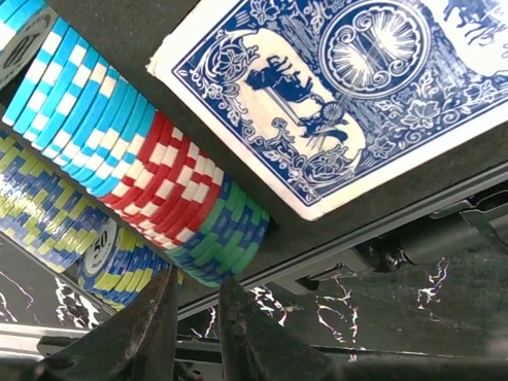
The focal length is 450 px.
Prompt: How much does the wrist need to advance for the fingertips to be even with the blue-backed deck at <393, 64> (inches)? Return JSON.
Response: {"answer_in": 0.2}

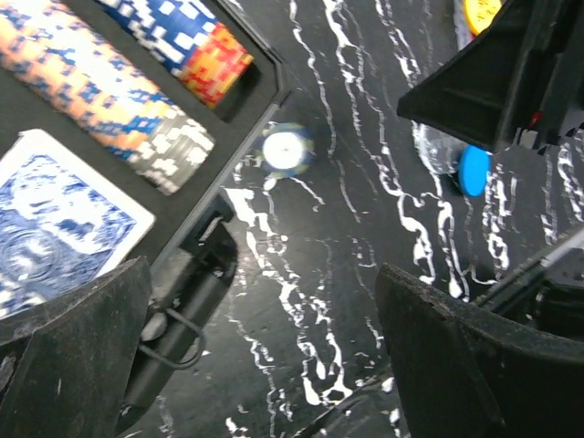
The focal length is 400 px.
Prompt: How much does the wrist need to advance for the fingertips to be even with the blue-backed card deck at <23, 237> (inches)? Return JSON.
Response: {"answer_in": 0.8}

